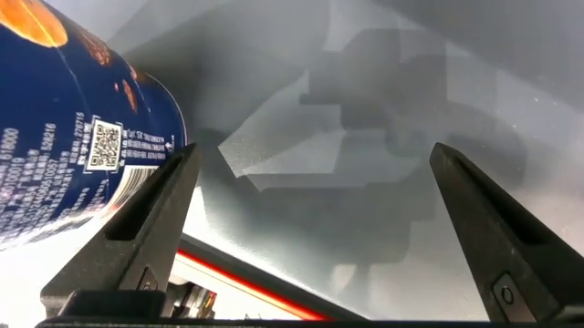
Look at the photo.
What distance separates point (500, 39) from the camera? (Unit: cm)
about 15.2 cm

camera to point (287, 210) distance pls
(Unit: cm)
about 14.1 cm

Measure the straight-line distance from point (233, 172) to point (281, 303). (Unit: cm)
about 6.5 cm

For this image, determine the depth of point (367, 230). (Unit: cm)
about 14.2 cm

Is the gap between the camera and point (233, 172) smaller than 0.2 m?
yep

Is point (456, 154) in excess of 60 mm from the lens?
yep

